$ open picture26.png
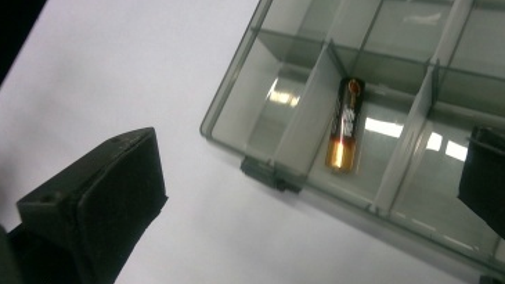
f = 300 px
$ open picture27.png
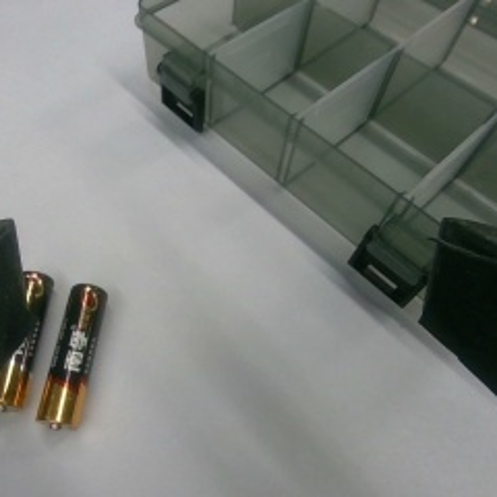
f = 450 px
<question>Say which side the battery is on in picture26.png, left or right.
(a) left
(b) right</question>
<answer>(b)</answer>
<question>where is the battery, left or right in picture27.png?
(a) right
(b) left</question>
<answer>(b)</answer>
